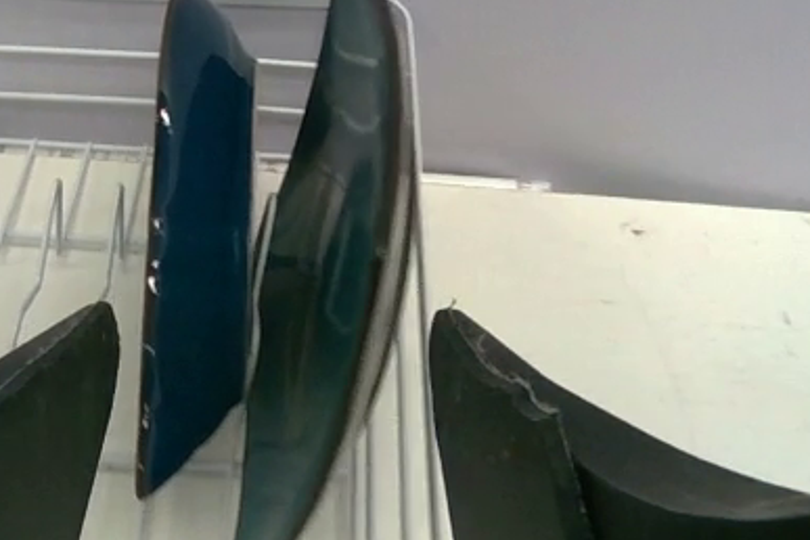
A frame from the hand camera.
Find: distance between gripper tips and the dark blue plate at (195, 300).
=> about 0.102 m
